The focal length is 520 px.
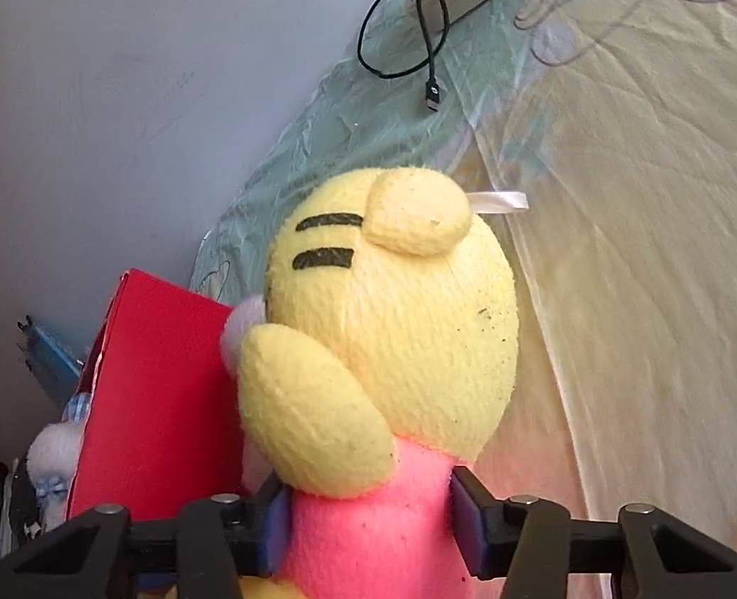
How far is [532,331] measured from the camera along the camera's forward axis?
0.208m

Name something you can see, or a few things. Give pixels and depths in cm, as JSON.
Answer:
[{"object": "wall", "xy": [20, 98], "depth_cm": 59.0}, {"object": "white fluffy toy", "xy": [52, 454], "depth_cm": 36.6}]

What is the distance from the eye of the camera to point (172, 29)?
0.554 m

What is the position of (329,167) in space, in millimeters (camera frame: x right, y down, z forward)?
(-35, -121, 474)

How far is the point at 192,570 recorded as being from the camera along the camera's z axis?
6.6 centimetres

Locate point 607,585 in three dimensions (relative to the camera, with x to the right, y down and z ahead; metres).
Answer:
(0.067, 0.078, 0.121)

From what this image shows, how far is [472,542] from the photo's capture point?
0.097 meters

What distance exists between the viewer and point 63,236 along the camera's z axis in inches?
31.71

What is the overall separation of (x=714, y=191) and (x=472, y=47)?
23.7 centimetres

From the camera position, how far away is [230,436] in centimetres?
32.3

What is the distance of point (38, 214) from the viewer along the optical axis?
76.3 centimetres

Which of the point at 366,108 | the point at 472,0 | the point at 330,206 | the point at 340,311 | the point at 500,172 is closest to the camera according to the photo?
the point at 340,311

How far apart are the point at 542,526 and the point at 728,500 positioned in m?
0.082

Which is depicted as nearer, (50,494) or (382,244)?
(382,244)

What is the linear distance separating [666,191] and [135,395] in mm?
295

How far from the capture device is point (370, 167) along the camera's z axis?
39.9 centimetres

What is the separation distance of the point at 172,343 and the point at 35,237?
2.201ft

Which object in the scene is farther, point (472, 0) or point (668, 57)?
point (472, 0)
